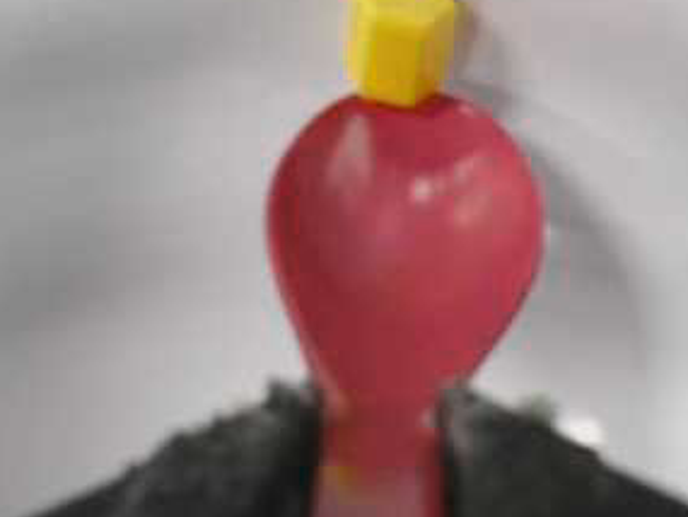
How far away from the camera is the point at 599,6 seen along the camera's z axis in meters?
0.225

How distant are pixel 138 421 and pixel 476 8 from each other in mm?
83

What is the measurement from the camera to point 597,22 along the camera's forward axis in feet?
0.746

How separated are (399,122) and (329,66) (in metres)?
0.039

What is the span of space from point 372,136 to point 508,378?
0.060 m

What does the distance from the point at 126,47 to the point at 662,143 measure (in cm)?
8.0

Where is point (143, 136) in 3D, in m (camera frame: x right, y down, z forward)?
(-0.031, -0.019, 0.246)

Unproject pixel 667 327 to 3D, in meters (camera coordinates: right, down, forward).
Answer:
(0.049, 0.010, 0.238)

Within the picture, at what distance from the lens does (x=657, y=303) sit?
0.239m

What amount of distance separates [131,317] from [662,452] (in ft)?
0.281

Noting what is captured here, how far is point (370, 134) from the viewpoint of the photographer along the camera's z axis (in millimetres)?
206

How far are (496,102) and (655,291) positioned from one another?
0.125 feet

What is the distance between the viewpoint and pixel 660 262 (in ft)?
0.784

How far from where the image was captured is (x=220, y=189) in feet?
0.831

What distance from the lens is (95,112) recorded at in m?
0.240

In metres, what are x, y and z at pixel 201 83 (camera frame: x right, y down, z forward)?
(-0.022, -0.027, 0.243)

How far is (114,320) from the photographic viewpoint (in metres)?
0.249

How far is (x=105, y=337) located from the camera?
0.248 m
